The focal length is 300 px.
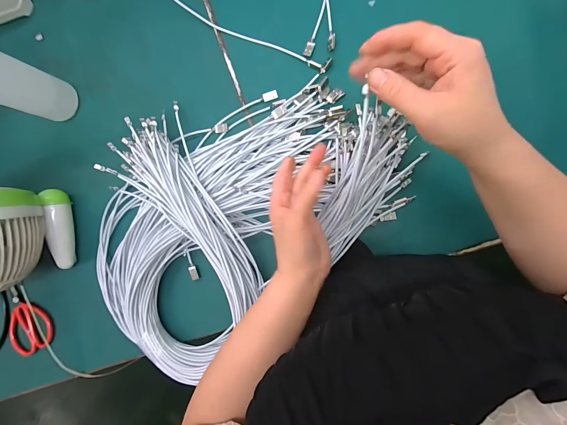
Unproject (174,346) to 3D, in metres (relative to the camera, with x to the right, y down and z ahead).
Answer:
(-0.161, 0.198, 0.441)

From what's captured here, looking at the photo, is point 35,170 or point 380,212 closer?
point 380,212

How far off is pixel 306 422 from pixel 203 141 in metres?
0.39

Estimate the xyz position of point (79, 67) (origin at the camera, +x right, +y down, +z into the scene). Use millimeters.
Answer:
(-336, -238, 493)

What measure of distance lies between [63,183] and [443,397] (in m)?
0.62

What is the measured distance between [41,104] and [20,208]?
15.8 centimetres

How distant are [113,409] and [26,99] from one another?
5.309 feet

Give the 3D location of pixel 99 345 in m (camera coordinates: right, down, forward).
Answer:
(-0.324, 0.235, 0.527)

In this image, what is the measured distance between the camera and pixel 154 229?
0.44m

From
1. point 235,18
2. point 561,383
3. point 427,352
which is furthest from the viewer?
point 235,18

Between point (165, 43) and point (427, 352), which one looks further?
point (165, 43)

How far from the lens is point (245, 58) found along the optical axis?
1.515 ft

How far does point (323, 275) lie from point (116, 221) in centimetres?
36.0

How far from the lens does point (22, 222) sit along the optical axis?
400 mm

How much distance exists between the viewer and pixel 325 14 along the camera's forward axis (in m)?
0.42

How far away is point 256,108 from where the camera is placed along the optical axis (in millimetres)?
452

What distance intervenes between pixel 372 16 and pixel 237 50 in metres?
0.20

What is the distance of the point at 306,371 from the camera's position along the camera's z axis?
21.0 cm

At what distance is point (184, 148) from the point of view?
1.419 ft

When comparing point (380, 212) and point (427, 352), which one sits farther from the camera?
point (380, 212)

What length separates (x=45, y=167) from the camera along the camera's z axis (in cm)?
52.6

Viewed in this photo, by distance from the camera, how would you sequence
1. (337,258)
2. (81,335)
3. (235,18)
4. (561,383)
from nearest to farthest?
(561,383)
(337,258)
(235,18)
(81,335)

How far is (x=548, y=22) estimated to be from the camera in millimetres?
384
